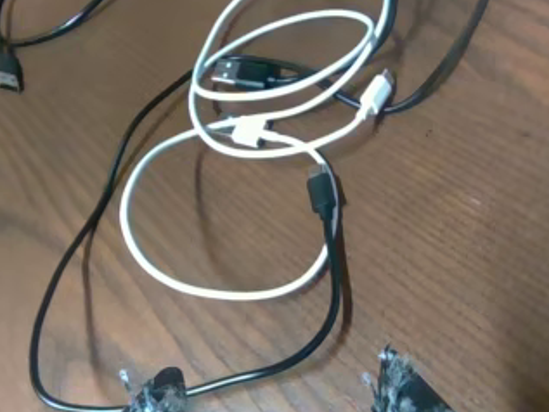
Prompt: Tell me how far it is between the point at x=70, y=175 and the point at x=245, y=270. In cm, please. Round it. Say it as you would aloud.
Response: Twelve centimetres.

Prompt: How far is the point at x=515, y=57 located from the point at x=134, y=218? In cm, please. Round it. Say it as you would aloud.
Response: Nineteen centimetres.

Prompt: How far are the point at x=355, y=347 and the point at x=445, y=276 from each other? In cm, please. Round it. Say it as you would aloud.
Response: Four centimetres.

